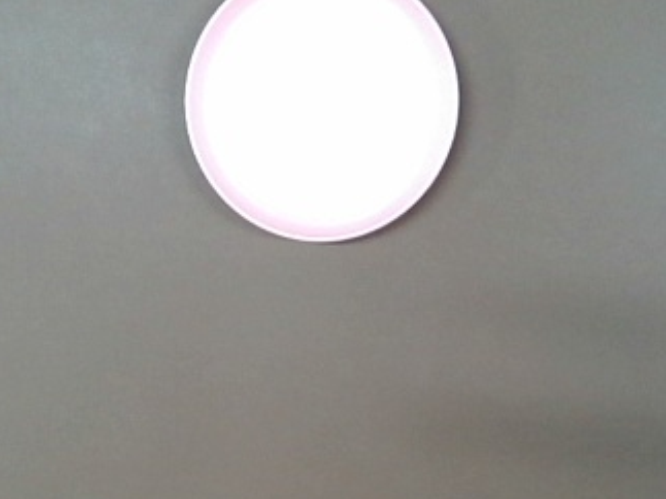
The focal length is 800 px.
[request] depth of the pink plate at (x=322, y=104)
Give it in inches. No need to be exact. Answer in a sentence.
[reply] Relative to the camera, the pink plate at (x=322, y=104) sits at a depth of 24 inches.
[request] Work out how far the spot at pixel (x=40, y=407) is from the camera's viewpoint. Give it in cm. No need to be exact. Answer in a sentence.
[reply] The range from the camera to the spot at pixel (x=40, y=407) is 65 centimetres.
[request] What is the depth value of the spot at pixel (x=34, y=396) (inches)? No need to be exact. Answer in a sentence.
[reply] The camera sees the spot at pixel (x=34, y=396) at a depth of 25 inches.
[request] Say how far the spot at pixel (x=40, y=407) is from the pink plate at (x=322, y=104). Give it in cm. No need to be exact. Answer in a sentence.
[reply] The Euclidean distance from the spot at pixel (x=40, y=407) to the pink plate at (x=322, y=104) measures 34 centimetres.
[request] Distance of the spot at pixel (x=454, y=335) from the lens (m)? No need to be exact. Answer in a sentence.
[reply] From the viewpoint of this photo, the spot at pixel (x=454, y=335) is 0.62 metres away.
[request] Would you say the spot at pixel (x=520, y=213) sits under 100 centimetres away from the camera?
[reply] Yes.
